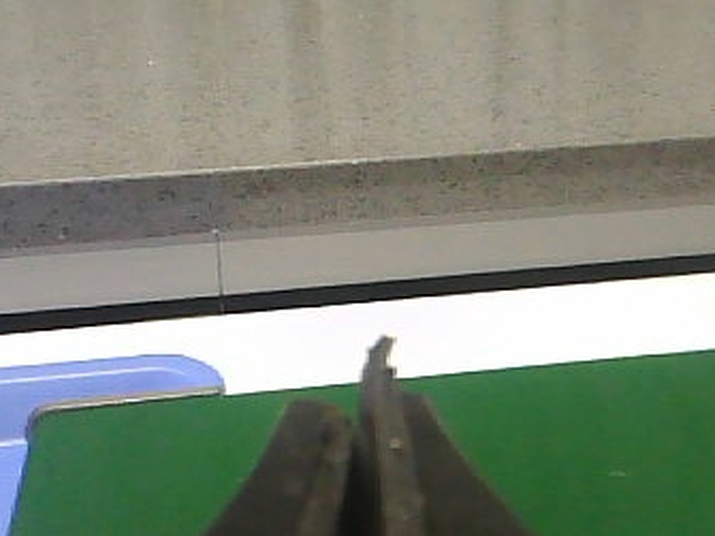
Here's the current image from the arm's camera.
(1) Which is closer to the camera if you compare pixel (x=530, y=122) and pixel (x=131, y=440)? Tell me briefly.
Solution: It's pixel (x=131, y=440).
